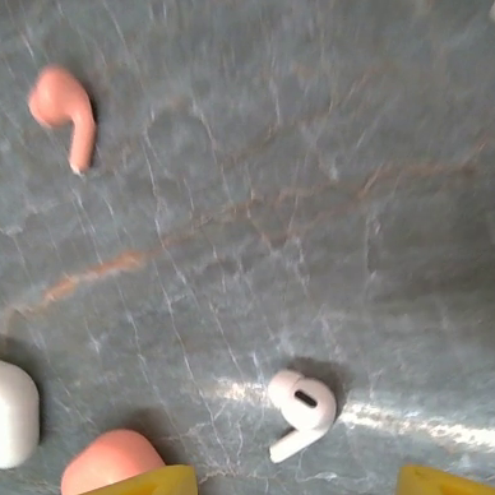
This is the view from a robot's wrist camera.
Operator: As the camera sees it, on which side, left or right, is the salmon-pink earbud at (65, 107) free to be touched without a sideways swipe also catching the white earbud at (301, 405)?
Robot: Left
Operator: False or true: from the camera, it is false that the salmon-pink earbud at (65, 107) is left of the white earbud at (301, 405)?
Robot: False
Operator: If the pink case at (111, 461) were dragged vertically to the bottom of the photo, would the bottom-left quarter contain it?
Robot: Yes
